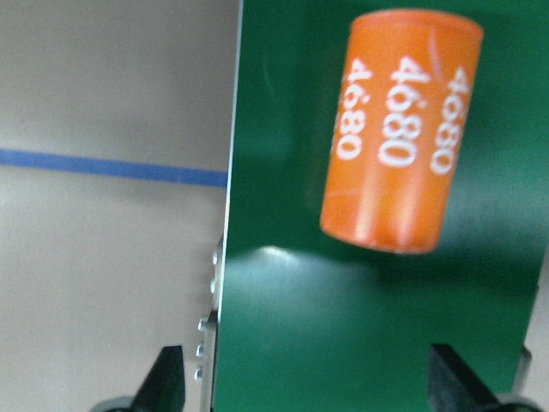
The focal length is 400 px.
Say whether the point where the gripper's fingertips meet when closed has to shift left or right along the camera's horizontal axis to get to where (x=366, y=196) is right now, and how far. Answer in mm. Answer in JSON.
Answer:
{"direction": "right", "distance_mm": 22}

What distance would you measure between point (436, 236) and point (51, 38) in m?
0.239

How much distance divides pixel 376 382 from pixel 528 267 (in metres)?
0.092

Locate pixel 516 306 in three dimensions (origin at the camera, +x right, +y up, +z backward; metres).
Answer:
(0.115, -0.049, -0.191)

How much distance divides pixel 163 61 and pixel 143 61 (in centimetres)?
1.2

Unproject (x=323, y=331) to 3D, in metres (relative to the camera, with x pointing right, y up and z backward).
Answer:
(0.022, -0.062, -0.194)

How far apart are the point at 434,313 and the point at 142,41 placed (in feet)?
0.720

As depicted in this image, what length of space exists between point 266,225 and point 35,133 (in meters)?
0.166

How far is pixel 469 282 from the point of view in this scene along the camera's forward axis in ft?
0.618

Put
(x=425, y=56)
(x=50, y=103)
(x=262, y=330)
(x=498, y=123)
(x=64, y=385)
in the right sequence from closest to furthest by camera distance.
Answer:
(x=425, y=56) < (x=498, y=123) < (x=262, y=330) < (x=50, y=103) < (x=64, y=385)

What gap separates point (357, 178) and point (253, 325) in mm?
90

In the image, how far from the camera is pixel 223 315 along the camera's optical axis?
0.191 meters

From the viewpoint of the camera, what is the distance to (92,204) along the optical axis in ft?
0.834

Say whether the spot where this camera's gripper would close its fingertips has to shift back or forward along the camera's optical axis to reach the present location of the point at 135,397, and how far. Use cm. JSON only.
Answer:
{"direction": "back", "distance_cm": 4.9}

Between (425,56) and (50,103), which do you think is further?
(50,103)

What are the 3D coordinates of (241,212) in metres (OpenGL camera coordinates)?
(-0.017, -0.003, -0.180)

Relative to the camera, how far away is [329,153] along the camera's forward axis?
0.176 meters

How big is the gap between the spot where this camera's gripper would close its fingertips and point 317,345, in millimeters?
37

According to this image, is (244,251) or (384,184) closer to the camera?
(384,184)

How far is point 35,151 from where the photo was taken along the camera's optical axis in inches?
9.72

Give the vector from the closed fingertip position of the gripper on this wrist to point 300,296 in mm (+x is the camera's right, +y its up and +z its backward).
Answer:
(-1, 15, -29)

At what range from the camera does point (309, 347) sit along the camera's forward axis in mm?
196

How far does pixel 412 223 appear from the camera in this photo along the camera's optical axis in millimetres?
153

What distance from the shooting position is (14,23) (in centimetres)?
23.1

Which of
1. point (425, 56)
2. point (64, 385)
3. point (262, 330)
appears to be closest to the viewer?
point (425, 56)

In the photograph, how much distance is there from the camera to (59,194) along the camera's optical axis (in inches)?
9.94
